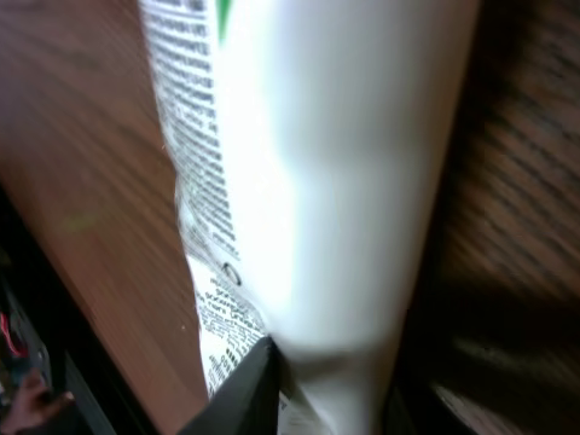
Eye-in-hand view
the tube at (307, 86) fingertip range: 63 mm
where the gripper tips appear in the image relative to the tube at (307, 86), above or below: below
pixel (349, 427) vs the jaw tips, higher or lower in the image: lower
